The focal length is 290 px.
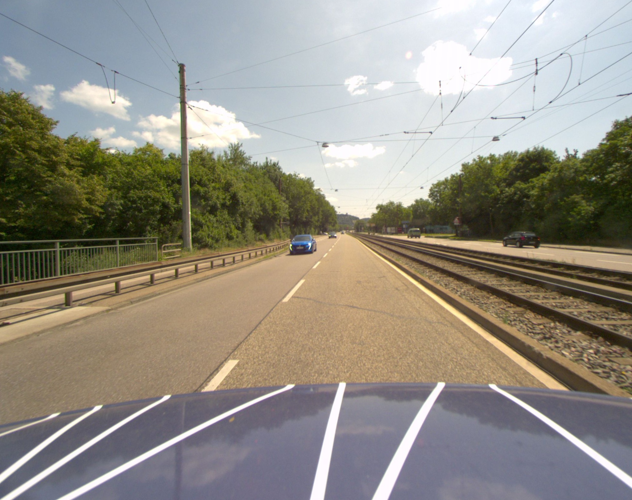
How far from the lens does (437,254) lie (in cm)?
1929

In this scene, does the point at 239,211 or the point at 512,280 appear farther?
the point at 239,211

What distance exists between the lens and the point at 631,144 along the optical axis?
20.9 metres

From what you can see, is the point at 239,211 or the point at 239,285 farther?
the point at 239,211

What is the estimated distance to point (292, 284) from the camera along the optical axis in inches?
378

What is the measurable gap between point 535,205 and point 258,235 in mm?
35483

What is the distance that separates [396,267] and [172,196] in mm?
15882

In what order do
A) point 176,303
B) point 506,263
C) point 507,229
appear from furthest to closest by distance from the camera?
1. point 507,229
2. point 506,263
3. point 176,303

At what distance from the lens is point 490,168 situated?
149 feet

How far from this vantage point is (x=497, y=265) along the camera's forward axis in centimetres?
1289

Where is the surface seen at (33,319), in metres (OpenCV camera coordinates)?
(-5.57, 1.35, 6.44)

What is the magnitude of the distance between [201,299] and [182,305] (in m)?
0.70

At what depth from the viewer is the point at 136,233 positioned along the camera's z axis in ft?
60.3

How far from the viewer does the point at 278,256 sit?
862 inches

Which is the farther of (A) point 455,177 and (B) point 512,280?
(A) point 455,177

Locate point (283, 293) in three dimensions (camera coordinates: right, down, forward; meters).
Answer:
(-0.86, 1.18, 8.22)

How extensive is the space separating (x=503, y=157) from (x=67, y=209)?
66.9m

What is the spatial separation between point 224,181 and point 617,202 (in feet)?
112

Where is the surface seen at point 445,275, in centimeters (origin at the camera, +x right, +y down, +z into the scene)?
(483, 93, 1046)

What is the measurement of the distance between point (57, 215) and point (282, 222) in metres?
43.0

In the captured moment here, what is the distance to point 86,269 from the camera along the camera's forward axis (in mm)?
14019

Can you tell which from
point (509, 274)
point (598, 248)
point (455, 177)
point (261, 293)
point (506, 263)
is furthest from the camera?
point (455, 177)

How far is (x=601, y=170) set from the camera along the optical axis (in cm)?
2503
